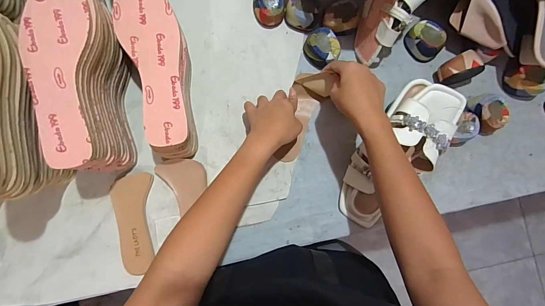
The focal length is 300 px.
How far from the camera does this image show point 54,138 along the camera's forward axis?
0.357m

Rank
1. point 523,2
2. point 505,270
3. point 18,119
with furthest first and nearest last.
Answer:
point 505,270, point 523,2, point 18,119

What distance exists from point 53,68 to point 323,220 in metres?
0.429

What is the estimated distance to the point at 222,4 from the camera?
1.704ft

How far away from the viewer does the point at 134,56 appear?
1.380 feet

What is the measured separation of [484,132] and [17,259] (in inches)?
31.36

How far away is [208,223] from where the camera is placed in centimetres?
32.6

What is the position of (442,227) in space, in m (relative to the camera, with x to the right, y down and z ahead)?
(0.190, 0.083, 0.335)

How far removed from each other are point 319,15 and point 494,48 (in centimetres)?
27.9

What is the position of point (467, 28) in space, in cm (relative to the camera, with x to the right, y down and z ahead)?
(30.6, -19.6, 47.0)

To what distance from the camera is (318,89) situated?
483mm

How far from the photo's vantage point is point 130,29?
422 millimetres

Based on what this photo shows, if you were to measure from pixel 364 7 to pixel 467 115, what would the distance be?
0.239 m

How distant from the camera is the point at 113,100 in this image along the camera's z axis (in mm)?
462

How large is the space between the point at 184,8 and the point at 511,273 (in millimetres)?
1574

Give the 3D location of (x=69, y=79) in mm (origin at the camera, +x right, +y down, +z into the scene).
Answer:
(-245, -89, 360)

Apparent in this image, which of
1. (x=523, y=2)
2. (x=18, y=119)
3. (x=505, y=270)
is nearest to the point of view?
(x=18, y=119)

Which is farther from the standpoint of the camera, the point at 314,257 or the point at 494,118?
the point at 494,118

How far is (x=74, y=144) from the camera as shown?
0.359 m

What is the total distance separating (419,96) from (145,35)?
0.409m

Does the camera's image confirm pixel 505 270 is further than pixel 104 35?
Yes

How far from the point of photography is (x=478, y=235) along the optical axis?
1.218m

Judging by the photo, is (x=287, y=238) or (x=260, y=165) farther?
(x=287, y=238)
